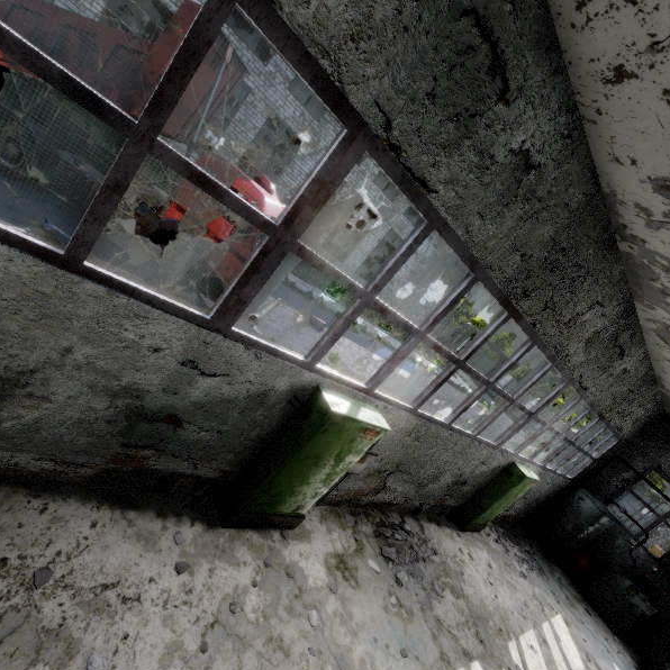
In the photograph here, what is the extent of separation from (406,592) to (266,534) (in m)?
3.14

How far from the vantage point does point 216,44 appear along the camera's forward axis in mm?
8661

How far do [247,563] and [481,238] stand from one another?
540 centimetres

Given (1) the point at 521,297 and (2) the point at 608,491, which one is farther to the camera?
(2) the point at 608,491

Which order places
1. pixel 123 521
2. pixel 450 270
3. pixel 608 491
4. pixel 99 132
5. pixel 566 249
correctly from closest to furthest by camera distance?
pixel 123 521
pixel 566 249
pixel 608 491
pixel 99 132
pixel 450 270

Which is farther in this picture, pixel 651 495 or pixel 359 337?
pixel 651 495

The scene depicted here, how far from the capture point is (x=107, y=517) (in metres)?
4.24

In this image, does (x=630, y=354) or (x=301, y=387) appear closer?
(x=301, y=387)

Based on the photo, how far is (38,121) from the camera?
29.8ft

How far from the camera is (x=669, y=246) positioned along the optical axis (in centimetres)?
487

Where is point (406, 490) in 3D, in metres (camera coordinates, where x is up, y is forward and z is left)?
(-3.61, 8.22, -1.65)

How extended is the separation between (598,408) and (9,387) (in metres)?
12.8

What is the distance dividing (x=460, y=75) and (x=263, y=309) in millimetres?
10525

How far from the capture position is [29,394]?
135 inches

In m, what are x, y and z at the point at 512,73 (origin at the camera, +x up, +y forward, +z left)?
(2.49, 3.48, -1.69)

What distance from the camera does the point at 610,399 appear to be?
1022cm

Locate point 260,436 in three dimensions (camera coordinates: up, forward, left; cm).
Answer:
(-145, 509, 106)

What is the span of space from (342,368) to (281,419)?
999 cm

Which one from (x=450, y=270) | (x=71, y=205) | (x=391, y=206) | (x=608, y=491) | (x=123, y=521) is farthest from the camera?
(x=450, y=270)

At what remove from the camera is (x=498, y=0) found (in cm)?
306

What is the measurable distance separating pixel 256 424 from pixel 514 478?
324 inches

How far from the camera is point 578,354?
764 centimetres

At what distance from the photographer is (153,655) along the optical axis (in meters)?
3.51
